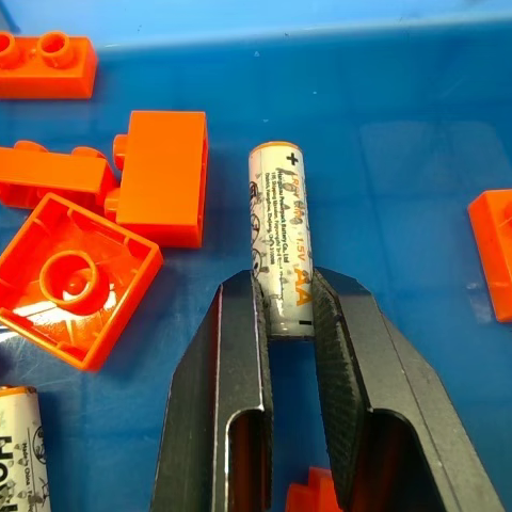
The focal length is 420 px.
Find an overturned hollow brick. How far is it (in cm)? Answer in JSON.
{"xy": [63, 277], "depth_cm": 10.5}
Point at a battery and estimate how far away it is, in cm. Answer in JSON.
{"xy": [282, 251], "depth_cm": 9.9}
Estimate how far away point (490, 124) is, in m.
0.13
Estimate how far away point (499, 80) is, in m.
0.14
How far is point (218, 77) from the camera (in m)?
0.14
